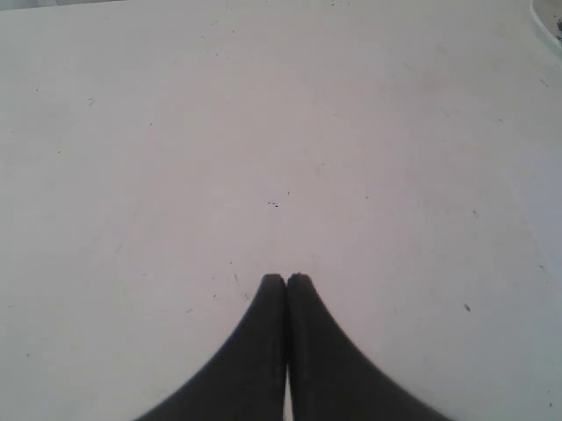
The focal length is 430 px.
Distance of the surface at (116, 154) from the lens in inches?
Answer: Approximately 15.0 inches
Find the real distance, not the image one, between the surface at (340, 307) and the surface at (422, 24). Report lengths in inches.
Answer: Approximately 15.6 inches
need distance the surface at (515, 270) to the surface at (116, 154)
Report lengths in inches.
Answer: Approximately 12.6 inches
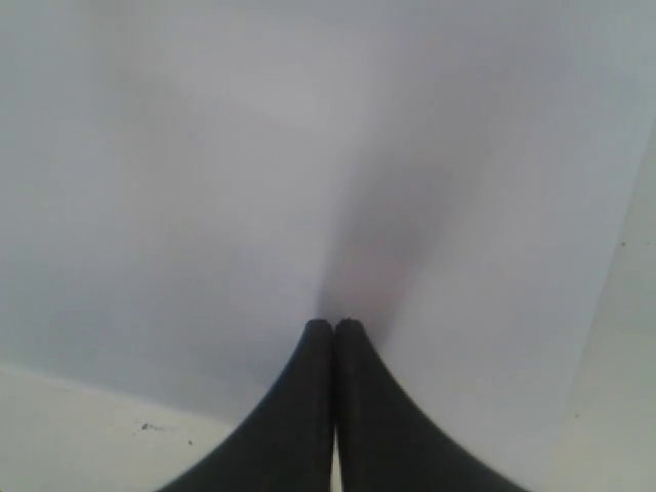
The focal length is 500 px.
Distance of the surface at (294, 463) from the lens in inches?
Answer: Approximately 2.5 inches
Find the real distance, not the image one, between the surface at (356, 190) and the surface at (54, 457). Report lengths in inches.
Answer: Approximately 4.0 inches
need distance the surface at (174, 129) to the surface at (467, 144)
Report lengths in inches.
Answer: Approximately 2.9 inches
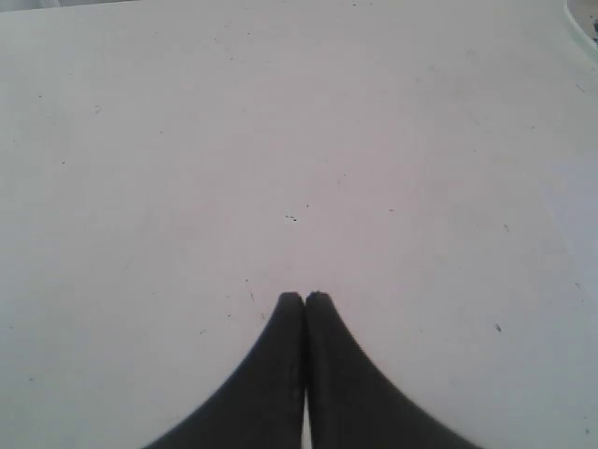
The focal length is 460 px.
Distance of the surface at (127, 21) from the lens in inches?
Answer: Approximately 23.4 inches
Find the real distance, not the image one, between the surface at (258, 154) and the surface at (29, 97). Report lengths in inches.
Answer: Approximately 10.6 inches
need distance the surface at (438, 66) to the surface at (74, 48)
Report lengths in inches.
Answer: Approximately 16.4 inches
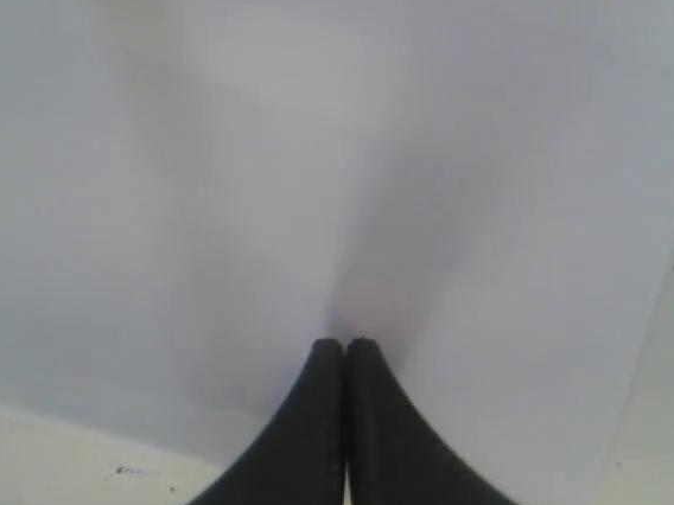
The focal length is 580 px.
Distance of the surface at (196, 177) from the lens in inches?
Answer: Approximately 5.0 inches
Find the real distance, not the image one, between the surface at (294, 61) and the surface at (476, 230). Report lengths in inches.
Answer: Approximately 2.2 inches
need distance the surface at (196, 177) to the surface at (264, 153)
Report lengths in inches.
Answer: Approximately 0.6 inches
